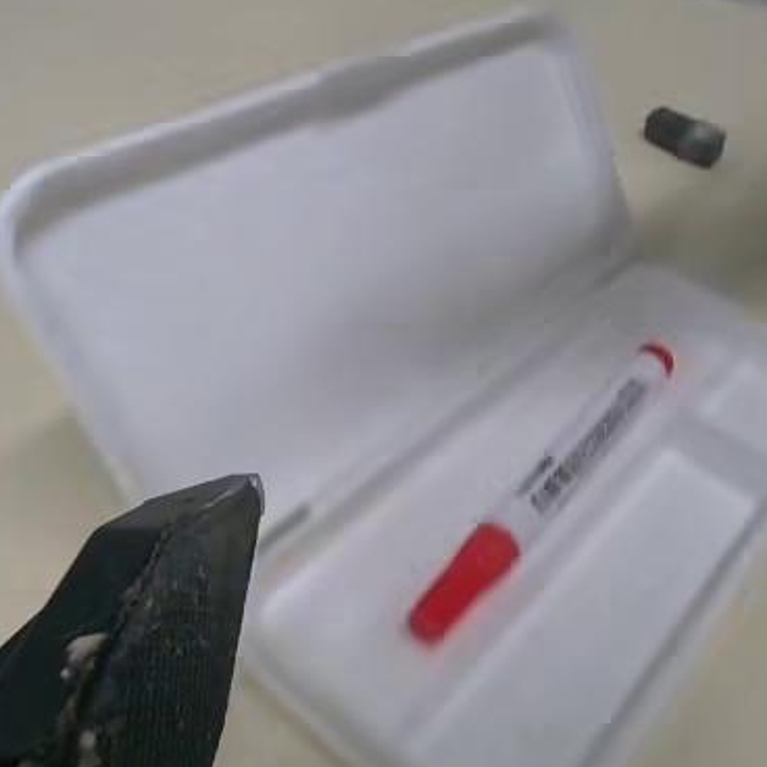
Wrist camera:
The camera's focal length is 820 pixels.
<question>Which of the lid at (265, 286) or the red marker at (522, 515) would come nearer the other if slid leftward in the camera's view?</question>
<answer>the red marker</answer>
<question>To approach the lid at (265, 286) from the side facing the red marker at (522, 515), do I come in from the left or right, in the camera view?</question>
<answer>right</answer>
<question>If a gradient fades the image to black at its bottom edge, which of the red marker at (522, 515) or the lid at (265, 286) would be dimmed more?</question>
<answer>the red marker</answer>
